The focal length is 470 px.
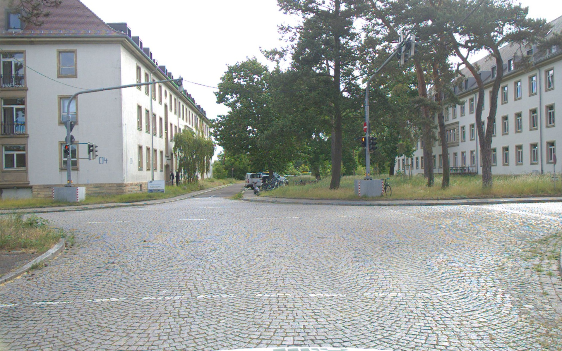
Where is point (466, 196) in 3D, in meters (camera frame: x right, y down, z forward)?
(9.63, 1.24, 25.22)

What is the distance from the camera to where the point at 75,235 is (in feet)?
41.6

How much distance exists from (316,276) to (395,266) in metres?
1.53

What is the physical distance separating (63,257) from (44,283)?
8.43ft

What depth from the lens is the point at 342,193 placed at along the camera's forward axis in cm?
2864

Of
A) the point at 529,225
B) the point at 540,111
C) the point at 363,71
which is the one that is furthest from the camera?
the point at 540,111

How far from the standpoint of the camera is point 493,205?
836 inches

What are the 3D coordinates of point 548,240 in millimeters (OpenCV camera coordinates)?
(6251, 1529, 11219)

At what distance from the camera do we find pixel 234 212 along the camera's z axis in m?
19.8

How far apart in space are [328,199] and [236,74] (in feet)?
76.9

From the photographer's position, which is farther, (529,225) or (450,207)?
(450,207)

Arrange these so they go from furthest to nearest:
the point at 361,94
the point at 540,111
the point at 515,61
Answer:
the point at 540,111 → the point at 361,94 → the point at 515,61

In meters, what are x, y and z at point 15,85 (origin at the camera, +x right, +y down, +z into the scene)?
(-21.30, -6.52, 37.21)

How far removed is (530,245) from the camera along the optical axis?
402 inches

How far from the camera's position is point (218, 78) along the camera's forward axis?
49492 mm

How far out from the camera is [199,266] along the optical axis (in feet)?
26.5

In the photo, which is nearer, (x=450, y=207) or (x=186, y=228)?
(x=186, y=228)

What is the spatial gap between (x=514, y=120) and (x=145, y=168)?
41049 millimetres

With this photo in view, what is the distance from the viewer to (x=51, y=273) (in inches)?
315

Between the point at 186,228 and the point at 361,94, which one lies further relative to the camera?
the point at 361,94

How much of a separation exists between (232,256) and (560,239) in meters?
7.88

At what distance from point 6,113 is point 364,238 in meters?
36.8

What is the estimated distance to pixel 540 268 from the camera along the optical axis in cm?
766
